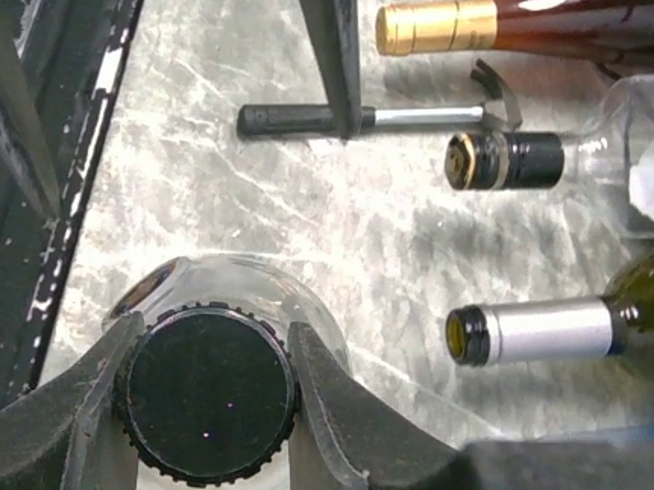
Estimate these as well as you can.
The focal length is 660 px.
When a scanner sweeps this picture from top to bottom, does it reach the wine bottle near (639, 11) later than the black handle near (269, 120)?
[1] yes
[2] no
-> [2]
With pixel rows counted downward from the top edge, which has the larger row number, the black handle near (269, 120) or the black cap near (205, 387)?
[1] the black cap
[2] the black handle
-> [1]
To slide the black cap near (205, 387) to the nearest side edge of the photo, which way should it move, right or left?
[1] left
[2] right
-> [1]
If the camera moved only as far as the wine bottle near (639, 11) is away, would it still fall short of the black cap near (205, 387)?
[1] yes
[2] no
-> [2]
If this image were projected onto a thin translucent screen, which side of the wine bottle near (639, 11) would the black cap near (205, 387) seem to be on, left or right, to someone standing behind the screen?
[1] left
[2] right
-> [2]
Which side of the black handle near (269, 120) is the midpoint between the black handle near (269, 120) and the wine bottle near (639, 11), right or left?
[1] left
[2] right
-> [2]
